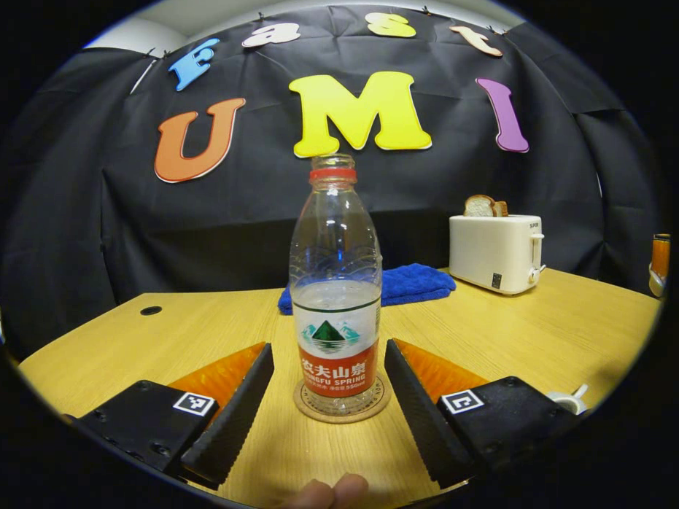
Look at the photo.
If this camera image were flipped horizontally once, which side of the bottle seen at (336, 269) would the white toaster be on: right or left?
Left
From the camera's view, which of the two is not the leftmost: the bottle seen at (336, 269) or the white toaster?
The white toaster
A list sorted from nearest to farthest from the camera puts the bottle seen at (336, 269) before the white toaster. Is that order correct or wrong?
Correct
In a depth map where nearer surfaces are rendered brighter, which of the white toaster or the bottle seen at (336, 269) would appear darker?
The white toaster
